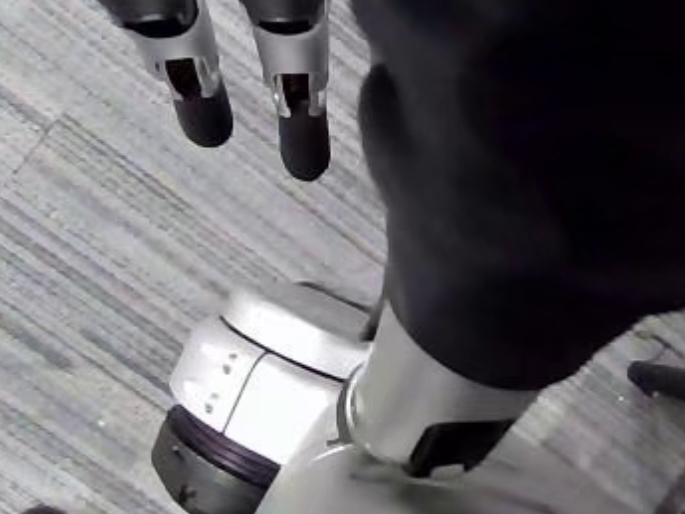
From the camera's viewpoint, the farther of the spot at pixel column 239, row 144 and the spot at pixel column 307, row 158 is the spot at pixel column 239, row 144.
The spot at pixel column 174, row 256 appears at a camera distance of 57.9 centimeters.
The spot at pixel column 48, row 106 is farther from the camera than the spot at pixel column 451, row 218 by 50.5 centimeters.
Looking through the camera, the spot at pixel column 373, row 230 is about 58.7 centimeters away.
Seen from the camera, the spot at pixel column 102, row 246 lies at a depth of 57.6 centimeters.
